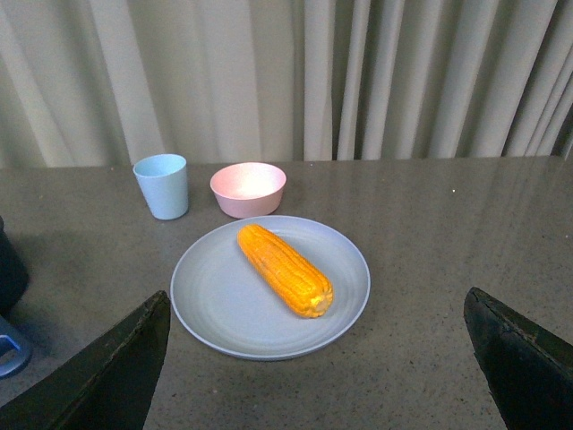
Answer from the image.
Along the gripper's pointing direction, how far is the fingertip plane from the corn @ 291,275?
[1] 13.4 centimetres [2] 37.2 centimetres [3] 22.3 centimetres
[3]
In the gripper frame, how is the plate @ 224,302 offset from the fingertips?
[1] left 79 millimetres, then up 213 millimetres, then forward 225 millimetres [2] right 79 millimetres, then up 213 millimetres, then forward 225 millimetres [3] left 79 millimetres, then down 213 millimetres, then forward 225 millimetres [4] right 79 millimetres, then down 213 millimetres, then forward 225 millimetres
[3]
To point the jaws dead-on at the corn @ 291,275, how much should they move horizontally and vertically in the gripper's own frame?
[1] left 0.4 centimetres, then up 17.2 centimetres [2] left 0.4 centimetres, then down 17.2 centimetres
[2]
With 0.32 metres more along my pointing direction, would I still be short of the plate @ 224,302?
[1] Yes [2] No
[2]
